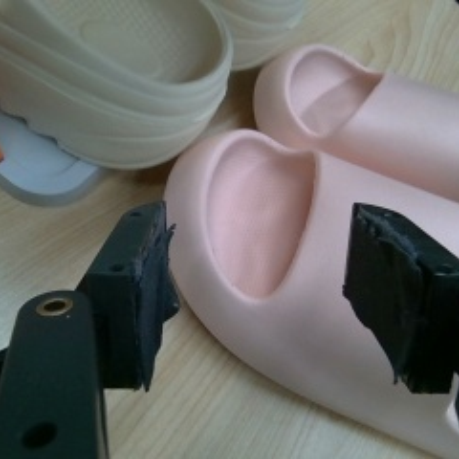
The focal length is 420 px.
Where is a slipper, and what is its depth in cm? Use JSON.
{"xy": [261, 196], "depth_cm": 21.2}
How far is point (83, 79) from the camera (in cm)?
15.9
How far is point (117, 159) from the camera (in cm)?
18.9
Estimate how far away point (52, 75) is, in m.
0.16
